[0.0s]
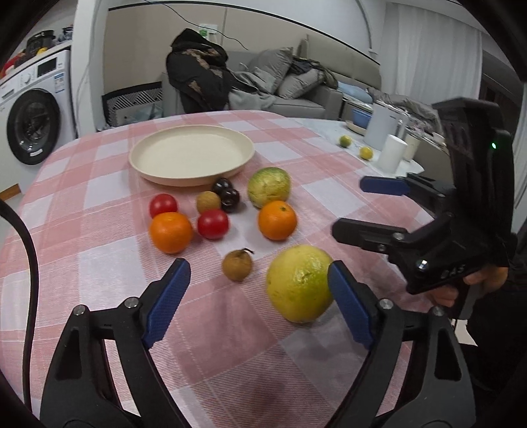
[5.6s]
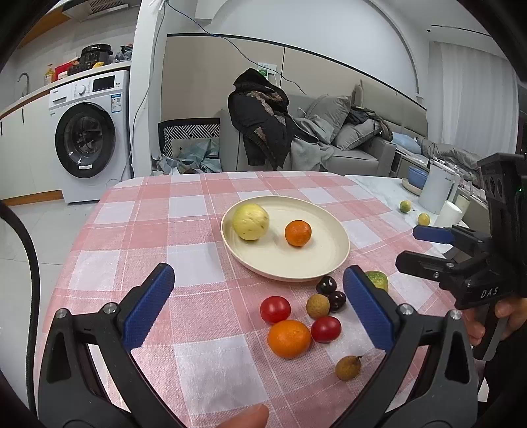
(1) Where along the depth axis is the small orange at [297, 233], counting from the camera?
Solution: Roughly 11.0 inches.
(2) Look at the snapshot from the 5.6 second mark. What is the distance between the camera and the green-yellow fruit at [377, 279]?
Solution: Roughly 7.6 inches.
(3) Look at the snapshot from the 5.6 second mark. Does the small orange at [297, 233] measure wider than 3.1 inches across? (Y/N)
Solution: N.
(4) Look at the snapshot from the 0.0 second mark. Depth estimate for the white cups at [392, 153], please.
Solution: Roughly 22.6 inches.
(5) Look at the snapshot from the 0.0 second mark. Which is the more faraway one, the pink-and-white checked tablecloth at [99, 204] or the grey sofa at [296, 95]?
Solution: The grey sofa.
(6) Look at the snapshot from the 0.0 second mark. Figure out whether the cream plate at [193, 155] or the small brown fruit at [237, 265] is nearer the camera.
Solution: The small brown fruit.
